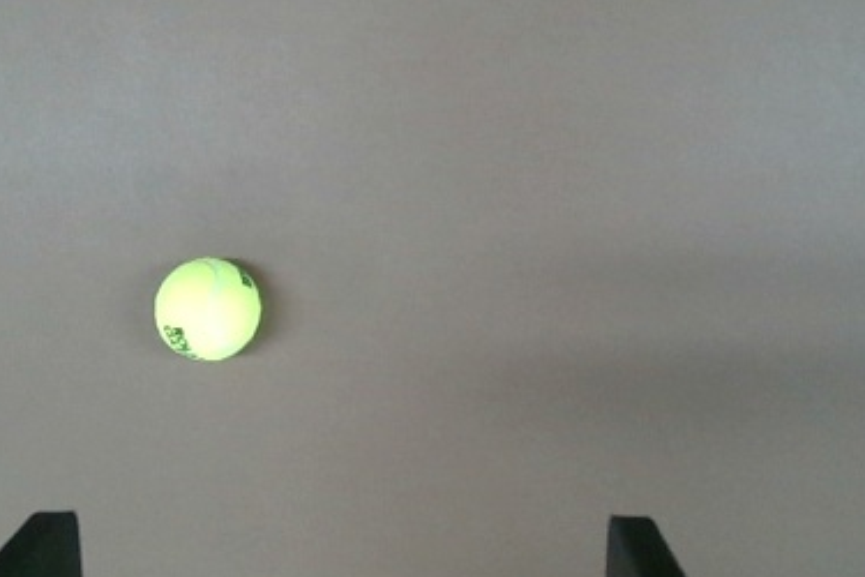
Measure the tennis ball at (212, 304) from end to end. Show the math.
Physical size ≈ 6.9 cm
Edge pixels: (170, 347), (246, 271)
Apparent size = √((246 - 170)² + (347 - 271)²) = 107 px
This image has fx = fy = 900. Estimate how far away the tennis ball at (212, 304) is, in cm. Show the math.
Distance from the camera = focal length × physical size / apparent size = 900 × 6.9 / 107 = 58.0 cm
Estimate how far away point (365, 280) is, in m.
0.624
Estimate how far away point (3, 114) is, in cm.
61.6
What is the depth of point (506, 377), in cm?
62.9
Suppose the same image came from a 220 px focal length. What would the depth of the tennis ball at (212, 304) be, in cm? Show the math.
Distance from the camera = focal length × physical size / apparent size = 220 × 6.9 / 107 = 14.2 cm
